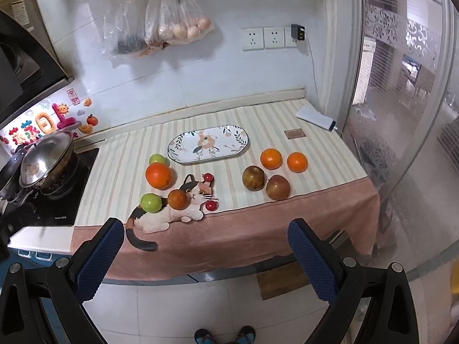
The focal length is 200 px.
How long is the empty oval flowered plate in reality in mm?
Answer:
281 mm or so.
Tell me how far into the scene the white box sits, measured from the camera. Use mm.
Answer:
Estimated at 681 mm.
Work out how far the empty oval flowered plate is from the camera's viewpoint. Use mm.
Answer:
Its depth is about 685 mm.
